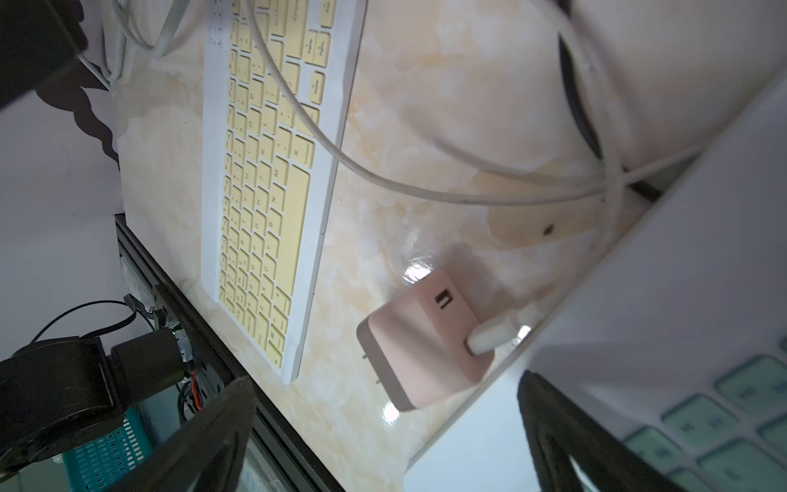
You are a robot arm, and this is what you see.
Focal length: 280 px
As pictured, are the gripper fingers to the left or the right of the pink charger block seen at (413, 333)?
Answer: left
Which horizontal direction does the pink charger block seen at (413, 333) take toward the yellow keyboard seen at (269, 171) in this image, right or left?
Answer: left
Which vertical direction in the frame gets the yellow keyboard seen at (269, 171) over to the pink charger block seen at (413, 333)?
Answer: down
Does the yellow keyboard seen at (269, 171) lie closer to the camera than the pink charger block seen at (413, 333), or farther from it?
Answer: farther
